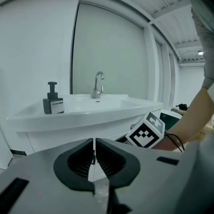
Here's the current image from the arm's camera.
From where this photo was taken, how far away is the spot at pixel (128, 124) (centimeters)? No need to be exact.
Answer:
38 centimeters or so.
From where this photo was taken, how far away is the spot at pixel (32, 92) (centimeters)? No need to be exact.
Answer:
The depth is 42 centimeters.
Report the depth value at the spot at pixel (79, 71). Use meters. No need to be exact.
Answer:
Close to 0.74 meters.
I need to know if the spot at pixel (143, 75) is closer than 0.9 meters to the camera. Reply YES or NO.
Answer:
NO
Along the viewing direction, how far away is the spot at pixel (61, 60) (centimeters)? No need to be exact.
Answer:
I'd estimate 49 centimeters.
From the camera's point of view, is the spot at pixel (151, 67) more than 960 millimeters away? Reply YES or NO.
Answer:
YES
